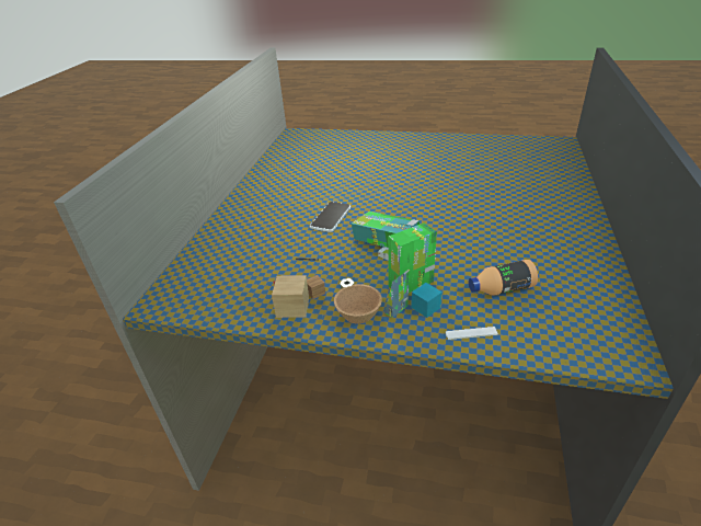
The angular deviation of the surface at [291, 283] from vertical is 90°.
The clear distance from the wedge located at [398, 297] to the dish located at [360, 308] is 11 millimeters.
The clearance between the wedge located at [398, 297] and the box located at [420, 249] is 12 millimeters.
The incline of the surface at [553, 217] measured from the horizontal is 0°.
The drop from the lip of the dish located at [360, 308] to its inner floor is 35 millimeters.
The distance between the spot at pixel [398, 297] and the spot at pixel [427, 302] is 60 millimeters.
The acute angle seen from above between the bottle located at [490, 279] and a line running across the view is 14°.
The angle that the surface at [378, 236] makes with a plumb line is 1°.
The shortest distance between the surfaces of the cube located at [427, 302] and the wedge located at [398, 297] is 10 millimeters.
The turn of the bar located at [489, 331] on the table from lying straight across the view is 5°.
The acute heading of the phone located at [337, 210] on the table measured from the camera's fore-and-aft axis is 24°.
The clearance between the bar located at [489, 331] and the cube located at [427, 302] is 54 millimeters.
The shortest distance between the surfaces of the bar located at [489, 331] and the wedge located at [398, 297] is 106 millimeters.
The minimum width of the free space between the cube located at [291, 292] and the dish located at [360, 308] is 61 millimeters.
